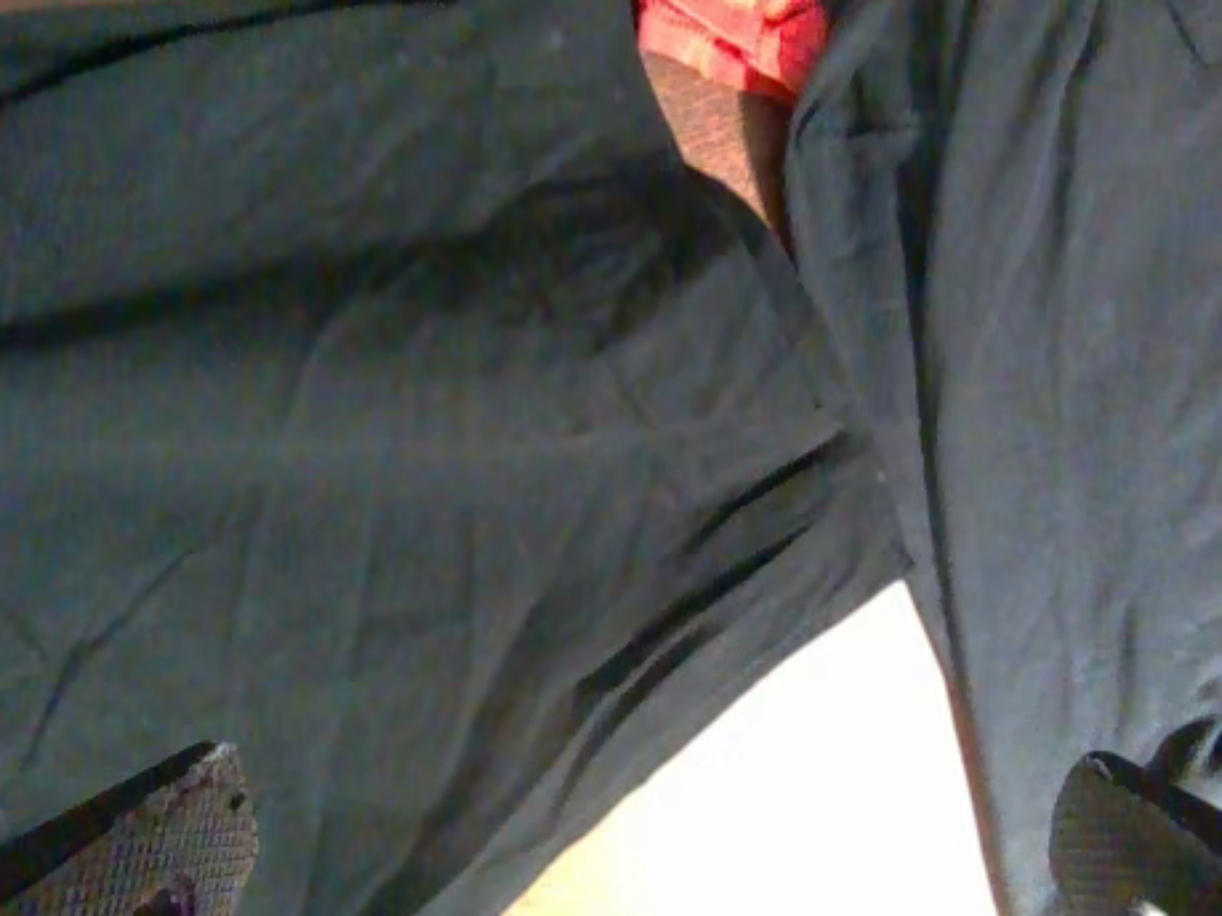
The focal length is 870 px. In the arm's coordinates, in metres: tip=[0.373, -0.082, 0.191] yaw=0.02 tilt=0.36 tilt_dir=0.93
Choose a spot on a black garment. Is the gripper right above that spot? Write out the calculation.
Black garment: at (1079, 201)
Going straight down, the gripper lands at: (517, 493)
Error right in the picture ≈ 0.193 m
Error up in the picture ≈ 0.100 m
Picture right, in the arm's axes = (cos(yaw), sin(yaw)) = (cos(0.02), sin(0.02)) = (1.000, 0.020)
Picture up, in the arm's axes = (-sin(yaw), cos(yaw)) = (-0.020, 1.000)
Move = error right * picture right + error up * picture up = 0.193 * (1.000, 0.020) + 0.100 * (-0.020, 1.000) = (0.191, 0.104) m
Goal = tip + move = (0.373, -0.082) + (0.191, 0.104) = (0.564, 0.022) m
Length of the move = sqrt(0.191^2 + 0.104^2) = 0.217 m
Lined up (within 0.02 m)? 0.217 >= 0.02, so no
